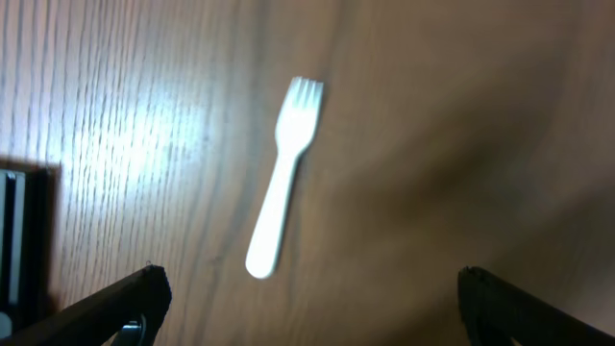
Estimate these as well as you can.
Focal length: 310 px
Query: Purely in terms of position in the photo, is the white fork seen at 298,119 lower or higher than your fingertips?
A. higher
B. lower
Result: A
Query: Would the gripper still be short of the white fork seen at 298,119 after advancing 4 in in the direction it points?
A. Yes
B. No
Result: A
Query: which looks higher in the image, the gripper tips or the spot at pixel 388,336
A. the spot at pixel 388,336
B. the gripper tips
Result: B
